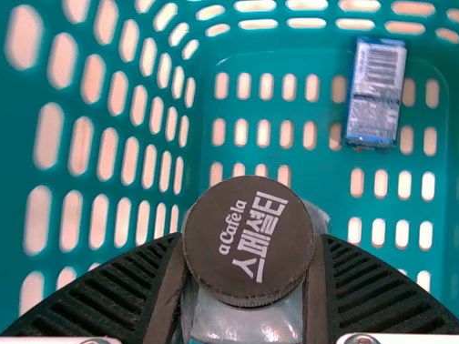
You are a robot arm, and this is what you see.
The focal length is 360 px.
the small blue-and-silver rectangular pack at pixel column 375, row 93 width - 1.4 inches
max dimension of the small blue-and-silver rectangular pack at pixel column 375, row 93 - 3.0 inches
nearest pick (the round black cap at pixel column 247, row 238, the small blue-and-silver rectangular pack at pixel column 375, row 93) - the round black cap
